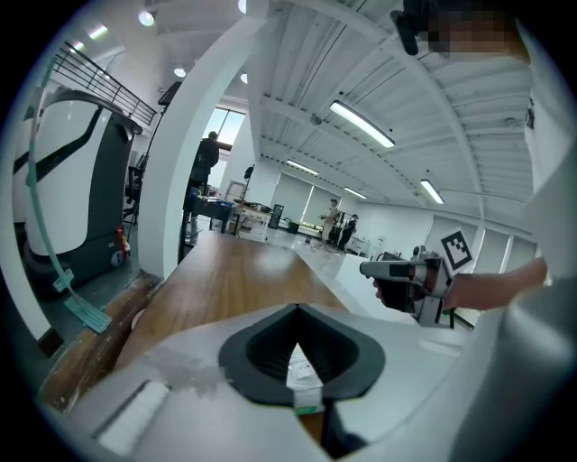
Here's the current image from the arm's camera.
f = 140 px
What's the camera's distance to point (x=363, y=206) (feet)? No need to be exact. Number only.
17
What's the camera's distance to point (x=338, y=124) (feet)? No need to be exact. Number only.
7
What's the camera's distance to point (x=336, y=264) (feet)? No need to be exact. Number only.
12
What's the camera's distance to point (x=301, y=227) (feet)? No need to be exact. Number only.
17
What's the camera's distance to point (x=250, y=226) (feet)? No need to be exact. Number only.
15
